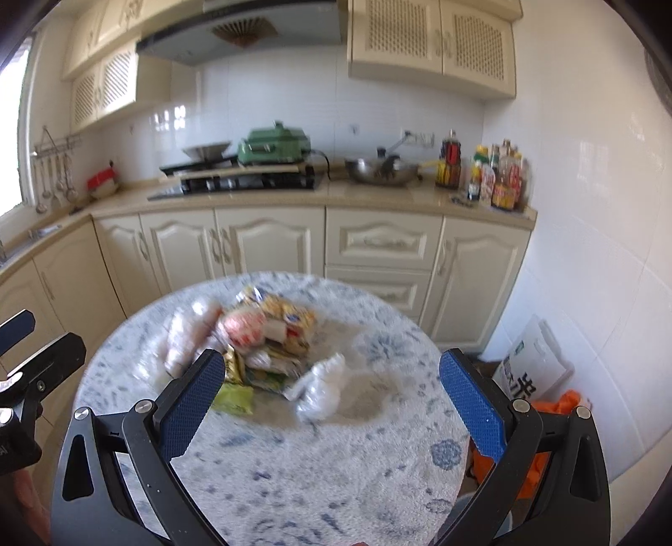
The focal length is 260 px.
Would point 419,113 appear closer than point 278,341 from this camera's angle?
No

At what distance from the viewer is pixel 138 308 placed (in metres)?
1.14

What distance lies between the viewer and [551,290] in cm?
66.4

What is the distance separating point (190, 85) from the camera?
3.373 feet

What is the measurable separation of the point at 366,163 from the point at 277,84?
702 mm

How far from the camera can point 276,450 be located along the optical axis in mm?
223

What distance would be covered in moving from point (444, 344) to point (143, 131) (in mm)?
2139

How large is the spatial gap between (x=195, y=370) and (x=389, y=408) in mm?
252

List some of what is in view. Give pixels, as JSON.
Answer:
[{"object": "crumpled clear bag", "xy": [319, 389]}]

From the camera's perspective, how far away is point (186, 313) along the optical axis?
32.2 centimetres

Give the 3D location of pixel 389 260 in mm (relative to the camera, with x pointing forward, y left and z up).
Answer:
(896, -210, 55)

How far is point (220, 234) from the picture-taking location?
88.7 cm

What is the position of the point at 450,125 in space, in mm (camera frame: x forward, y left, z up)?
(1086, -636, 789)

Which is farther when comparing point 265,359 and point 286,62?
point 286,62

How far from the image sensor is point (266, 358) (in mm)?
295

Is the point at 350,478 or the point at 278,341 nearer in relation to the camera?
the point at 350,478

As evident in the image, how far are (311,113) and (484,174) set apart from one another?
34.15 inches

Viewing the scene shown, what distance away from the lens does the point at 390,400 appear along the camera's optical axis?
28.1 centimetres
